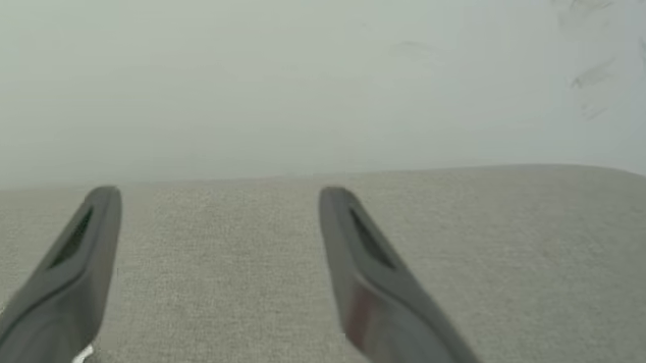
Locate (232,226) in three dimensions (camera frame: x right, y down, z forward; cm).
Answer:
(-7.2, 3.6, 39.4)

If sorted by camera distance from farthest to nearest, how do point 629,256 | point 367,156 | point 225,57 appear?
point 367,156 > point 225,57 > point 629,256

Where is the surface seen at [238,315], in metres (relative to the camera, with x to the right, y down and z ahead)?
(-0.052, 0.083, 0.306)

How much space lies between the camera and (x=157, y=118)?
24.07 inches

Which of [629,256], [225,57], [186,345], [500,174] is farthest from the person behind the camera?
[225,57]

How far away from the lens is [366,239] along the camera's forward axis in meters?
0.09

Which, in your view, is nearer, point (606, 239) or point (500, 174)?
point (606, 239)

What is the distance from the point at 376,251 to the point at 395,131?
22.66 inches

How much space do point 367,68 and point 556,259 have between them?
32.0cm

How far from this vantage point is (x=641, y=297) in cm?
34.7

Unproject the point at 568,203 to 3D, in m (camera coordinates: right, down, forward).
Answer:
(0.191, 0.017, 0.445)

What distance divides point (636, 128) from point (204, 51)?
0.54 metres

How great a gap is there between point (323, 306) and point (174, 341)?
0.09 m

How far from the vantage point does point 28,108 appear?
0.58 metres

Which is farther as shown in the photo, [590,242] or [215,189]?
[215,189]

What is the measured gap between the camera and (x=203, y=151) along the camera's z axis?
0.64 meters

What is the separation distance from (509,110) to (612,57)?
12.1 cm

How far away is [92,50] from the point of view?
1.834 feet

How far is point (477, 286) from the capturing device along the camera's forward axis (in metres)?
0.34

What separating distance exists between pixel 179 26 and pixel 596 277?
18.25 inches

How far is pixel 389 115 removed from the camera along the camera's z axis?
646 mm

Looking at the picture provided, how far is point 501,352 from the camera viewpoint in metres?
0.30
